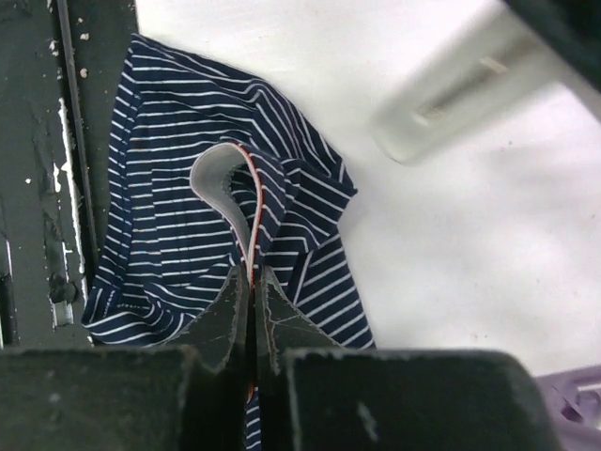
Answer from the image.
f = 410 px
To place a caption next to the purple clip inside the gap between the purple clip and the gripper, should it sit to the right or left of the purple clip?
Left

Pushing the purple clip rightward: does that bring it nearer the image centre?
No

